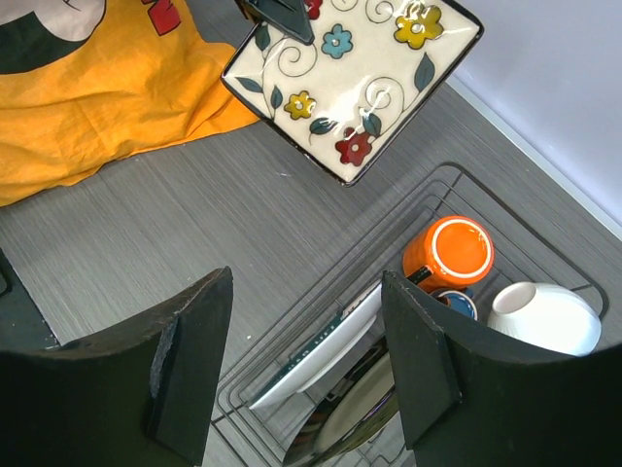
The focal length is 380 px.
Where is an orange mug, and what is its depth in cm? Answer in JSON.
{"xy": [449, 253], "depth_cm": 43.3}
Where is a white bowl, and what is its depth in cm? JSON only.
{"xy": [543, 316], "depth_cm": 40.2}
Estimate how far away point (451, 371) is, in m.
0.075
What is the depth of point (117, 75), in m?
0.482
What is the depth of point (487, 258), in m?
0.432
